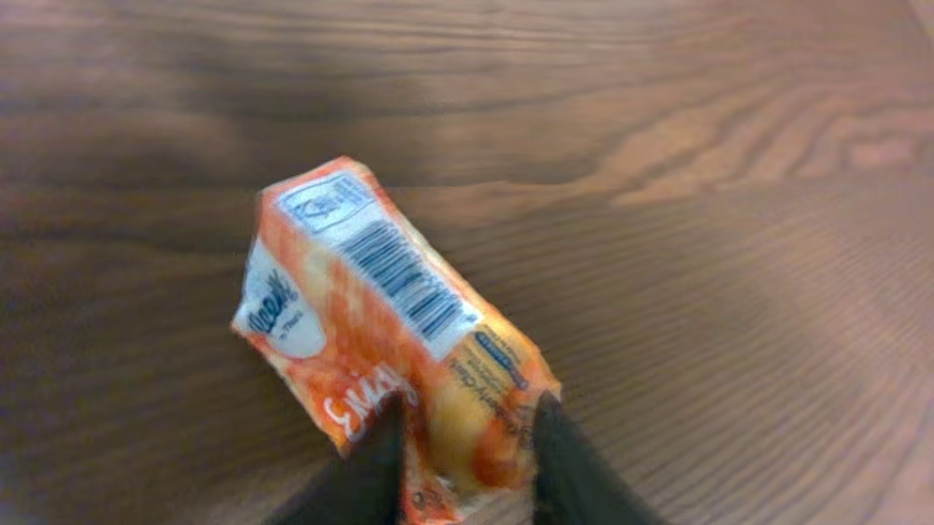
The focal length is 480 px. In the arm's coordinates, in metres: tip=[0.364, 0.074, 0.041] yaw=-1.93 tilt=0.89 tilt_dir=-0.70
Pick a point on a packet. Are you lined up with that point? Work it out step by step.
Packet: pixel (368, 323)
Where the gripper would land if lowered straight down: (461, 434)
Error right in the image: about -0.022 m
Error up in the image: about 0.018 m
Image right, in the arm's axes = (cos(yaw), sin(yaw)) = (cos(-1.93), sin(-1.93)) = (-0.352, -0.936)
Image up, in the arm's axes = (-sin(yaw), cos(yaw)) = (0.936, -0.352)
Move = error right * image right + error up * image up = -0.022 * (-0.352, -0.936) + 0.018 * (0.936, -0.352) = (0.025, 0.014) m
Goal = tip + move = (0.364, 0.074) + (0.025, 0.014) = (0.389, 0.088) m
Length of the move = sqrt(0.025^2 + 0.014^2) = 0.029 m
Lined up (within 0.02 m)? 0.029 >= 0.02, so no
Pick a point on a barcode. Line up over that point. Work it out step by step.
Barcode: pixel (426, 304)
Where the gripper would land if lowered straight down: (461, 434)
Error right in the image: about -0.013 m
Error up in the image: about 0.022 m
Image right, in the arm's axes = (cos(yaw), sin(yaw)) = (cos(-1.93), sin(-1.93)) = (-0.352, -0.936)
Image up, in the arm's axes = (-sin(yaw), cos(yaw)) = (0.936, -0.352)
Move = error right * image right + error up * image up = -0.013 * (-0.352, -0.936) + 0.022 * (0.936, -0.352) = (0.025, 0.004) m
Goal = tip + move = (0.364, 0.074) + (0.025, 0.004) = (0.389, 0.078) m
Length of the move = sqrt(0.025^2 + 0.004^2) = 0.025 m
Lined up to begin with (within 0.02 m)? 0.025 >= 0.02, so no
